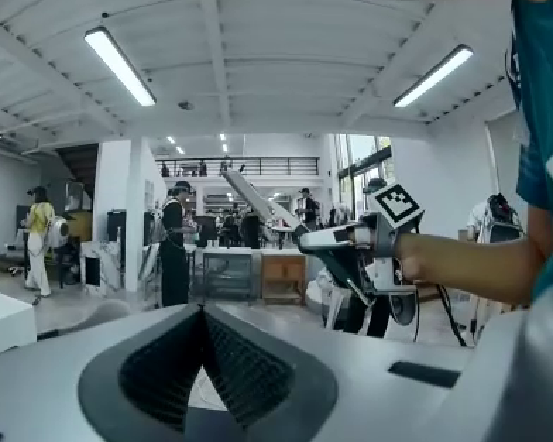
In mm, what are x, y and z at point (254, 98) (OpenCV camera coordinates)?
(-236, -1792, 2843)

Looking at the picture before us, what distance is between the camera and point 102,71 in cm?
153.7

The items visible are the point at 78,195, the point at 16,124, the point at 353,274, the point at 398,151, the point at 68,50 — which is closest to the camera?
the point at 353,274

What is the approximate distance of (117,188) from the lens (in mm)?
3440

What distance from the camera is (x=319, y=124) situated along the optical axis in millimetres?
3568

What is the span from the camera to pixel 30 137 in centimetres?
211.7

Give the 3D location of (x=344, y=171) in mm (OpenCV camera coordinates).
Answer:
(2092, -1436, 6507)

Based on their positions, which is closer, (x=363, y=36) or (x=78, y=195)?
(x=363, y=36)

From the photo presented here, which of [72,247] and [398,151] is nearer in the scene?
[72,247]

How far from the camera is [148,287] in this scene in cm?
322.6

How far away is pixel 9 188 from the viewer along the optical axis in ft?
7.296

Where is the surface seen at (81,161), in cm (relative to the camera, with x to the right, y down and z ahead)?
(-435.2, -132.1, 336.0)

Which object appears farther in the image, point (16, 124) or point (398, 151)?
point (398, 151)

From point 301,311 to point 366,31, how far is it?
338.8 centimetres

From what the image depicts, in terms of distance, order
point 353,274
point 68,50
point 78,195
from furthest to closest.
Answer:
point 78,195 → point 68,50 → point 353,274

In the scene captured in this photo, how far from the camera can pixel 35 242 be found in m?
1.777

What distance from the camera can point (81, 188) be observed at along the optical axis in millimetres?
3371

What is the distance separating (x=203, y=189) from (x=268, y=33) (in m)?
4.115

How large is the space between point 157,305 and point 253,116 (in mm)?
3327

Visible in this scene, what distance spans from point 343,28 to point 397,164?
413.5cm

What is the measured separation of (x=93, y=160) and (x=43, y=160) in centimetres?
148.1

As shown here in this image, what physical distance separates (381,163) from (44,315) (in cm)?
772.5

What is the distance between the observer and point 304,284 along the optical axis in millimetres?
3293
